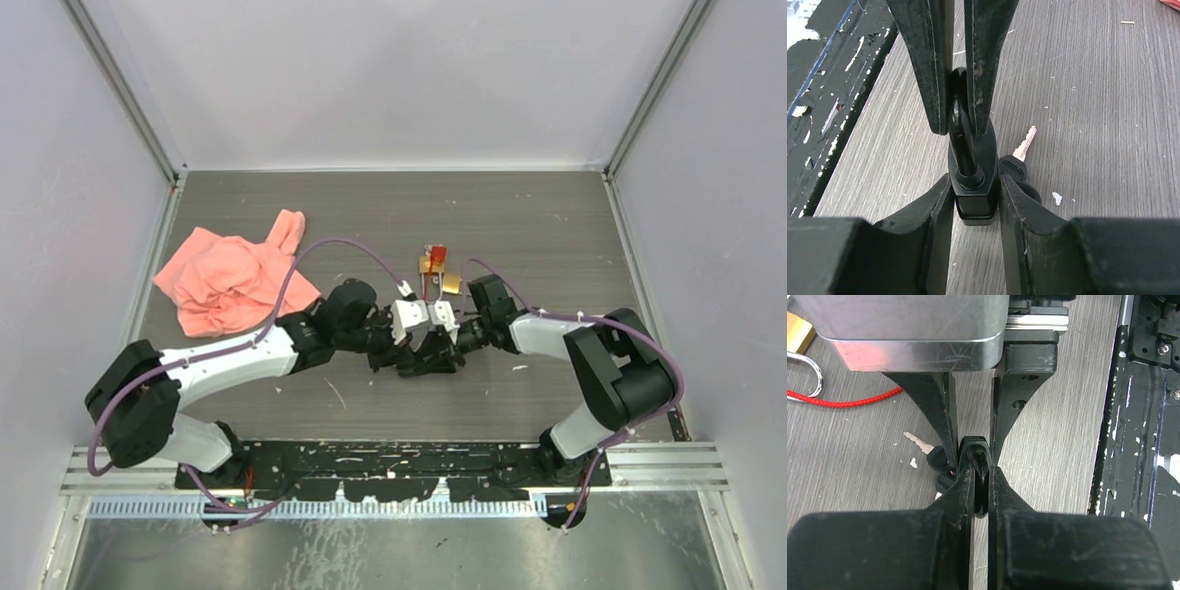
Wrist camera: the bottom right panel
Could you tell me how far apart the spot at [1098, 464] and the spot at [1142, 490] really are? Use centimetres. 5.7 centimeters
Can you estimate how far the spot at [1121, 495] is from the spot at [1077, 306]? Use centimetres. 22.4 centimeters
From the viewpoint of this shot, is the spot at [975, 429] under 41 centimeters away? yes
